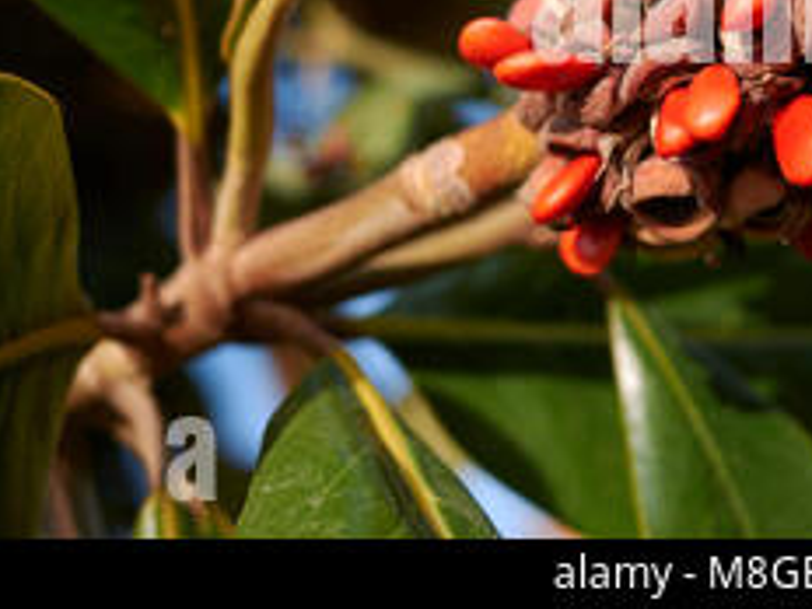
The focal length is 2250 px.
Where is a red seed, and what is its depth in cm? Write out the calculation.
Pixel: (547, 71)
Edges: (495, 71), (600, 71)
Size in pixels = 600 − 495 = 105 px
Real size ≈ 1.3 cm
Distance = focal length × real size / size in pixels = 2250 × 1.3 / 105 = 27.9 cm
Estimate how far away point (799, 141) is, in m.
0.28
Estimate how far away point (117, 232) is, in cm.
45.8
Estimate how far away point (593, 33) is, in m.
0.29
